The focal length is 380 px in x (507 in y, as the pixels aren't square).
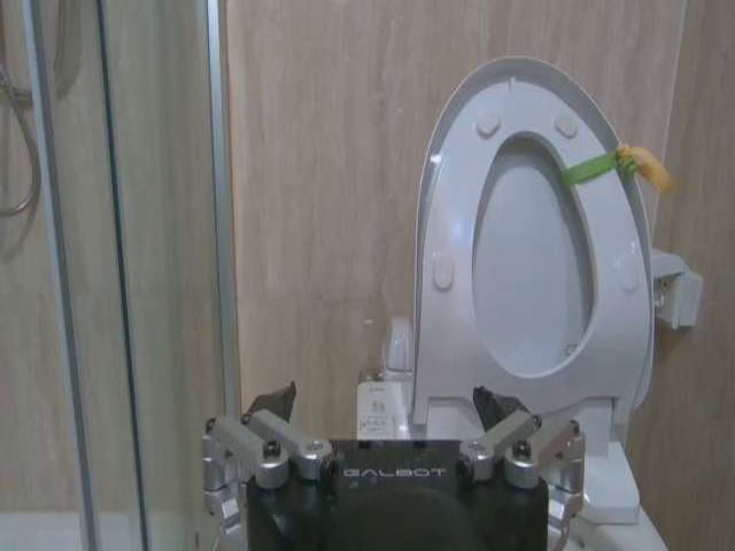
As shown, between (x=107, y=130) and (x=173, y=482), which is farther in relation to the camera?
(x=173, y=482)

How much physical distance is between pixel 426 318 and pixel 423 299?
2.4 centimetres

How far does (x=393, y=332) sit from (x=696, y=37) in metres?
0.860

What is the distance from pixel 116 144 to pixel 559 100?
709mm

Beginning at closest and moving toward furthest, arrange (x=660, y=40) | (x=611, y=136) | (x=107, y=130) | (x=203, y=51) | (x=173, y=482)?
1. (x=107, y=130)
2. (x=611, y=136)
3. (x=173, y=482)
4. (x=203, y=51)
5. (x=660, y=40)

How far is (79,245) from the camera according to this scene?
1.717 feet

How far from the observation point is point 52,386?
0.921m

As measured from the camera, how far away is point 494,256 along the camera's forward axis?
0.651m

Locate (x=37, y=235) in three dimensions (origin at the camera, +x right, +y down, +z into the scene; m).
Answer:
(-0.796, -0.080, 0.878)

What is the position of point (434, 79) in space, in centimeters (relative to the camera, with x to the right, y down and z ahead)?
(14.8, -35.4, 87.2)

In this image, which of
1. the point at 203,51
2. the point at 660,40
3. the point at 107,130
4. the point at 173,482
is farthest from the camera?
the point at 660,40

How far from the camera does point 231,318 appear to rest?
3.027 ft

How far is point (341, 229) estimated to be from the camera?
0.919m

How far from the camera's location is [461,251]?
589mm

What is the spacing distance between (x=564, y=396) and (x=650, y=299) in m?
0.176

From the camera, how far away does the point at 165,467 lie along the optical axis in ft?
2.245

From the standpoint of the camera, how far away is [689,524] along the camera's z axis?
0.859m

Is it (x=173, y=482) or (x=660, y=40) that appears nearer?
(x=173, y=482)

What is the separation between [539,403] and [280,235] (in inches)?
24.91

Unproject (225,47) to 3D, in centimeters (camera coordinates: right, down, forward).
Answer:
(-33.2, -39.6, 83.8)

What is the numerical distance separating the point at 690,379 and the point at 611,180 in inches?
20.39

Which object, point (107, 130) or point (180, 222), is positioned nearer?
point (107, 130)

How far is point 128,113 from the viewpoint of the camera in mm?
578
